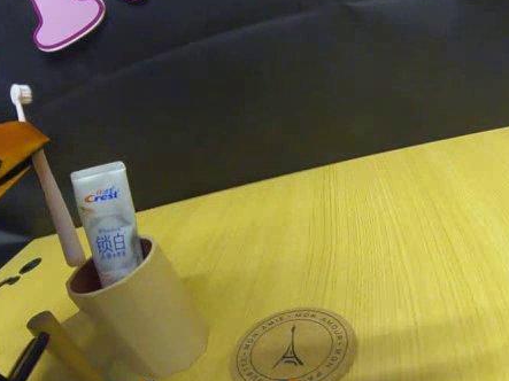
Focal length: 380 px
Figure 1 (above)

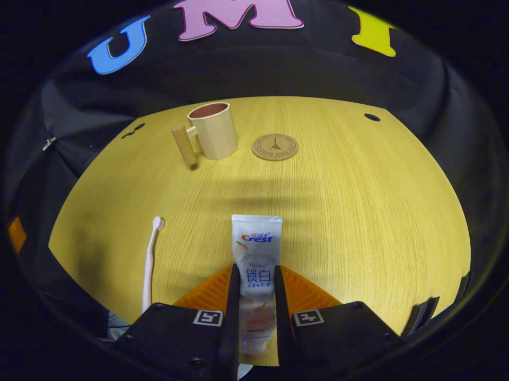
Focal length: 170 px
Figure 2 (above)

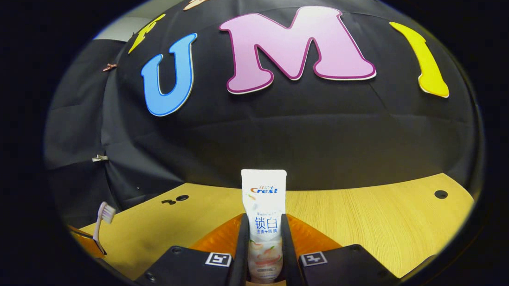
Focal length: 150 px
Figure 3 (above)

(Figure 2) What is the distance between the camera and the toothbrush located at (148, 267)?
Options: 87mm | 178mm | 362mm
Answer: 178mm
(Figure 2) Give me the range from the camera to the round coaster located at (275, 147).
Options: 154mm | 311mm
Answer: 311mm
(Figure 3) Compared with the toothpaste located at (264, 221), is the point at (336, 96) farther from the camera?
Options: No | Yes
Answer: Yes
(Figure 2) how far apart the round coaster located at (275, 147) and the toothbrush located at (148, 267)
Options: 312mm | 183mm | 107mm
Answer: 312mm
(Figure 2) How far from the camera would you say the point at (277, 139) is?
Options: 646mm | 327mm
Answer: 327mm
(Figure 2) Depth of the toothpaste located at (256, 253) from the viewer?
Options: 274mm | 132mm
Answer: 132mm
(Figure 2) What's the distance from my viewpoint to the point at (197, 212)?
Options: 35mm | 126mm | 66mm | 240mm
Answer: 240mm
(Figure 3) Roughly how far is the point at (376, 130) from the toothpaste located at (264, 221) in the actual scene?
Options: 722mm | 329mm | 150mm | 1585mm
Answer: 329mm
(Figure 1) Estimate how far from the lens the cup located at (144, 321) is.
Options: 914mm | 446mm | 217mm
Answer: 217mm
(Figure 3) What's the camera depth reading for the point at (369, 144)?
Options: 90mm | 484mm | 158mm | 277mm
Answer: 277mm
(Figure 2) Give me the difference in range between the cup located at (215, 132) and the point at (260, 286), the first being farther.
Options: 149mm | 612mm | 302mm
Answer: 149mm
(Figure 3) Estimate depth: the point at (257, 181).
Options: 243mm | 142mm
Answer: 142mm
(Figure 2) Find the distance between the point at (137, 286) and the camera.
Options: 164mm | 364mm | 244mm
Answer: 164mm
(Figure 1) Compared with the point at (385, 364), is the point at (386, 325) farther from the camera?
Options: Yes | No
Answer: Yes
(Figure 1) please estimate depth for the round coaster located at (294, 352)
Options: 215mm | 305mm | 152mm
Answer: 215mm
